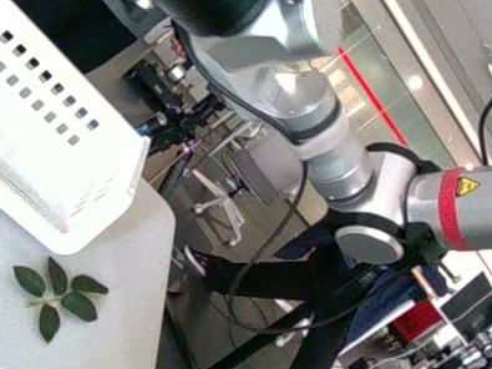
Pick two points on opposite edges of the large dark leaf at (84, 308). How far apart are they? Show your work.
Real size ≈ 4.6 cm
Edge pixels: (65, 296), (96, 316)
Apparent size = √((96 − 65)² + (316 − 296)²) = 37 px
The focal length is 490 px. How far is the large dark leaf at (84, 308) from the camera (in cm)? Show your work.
Distance = focal length × real size / apparent size = 490 × 4.6 / 37 = 60.9 cm
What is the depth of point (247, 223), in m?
4.22
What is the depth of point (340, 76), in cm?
535.9
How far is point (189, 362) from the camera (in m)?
2.16
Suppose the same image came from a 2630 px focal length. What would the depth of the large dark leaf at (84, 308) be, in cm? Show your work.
Distance = focal length × real size / apparent size = 2630 × 4.6 / 37 = 327.0 cm
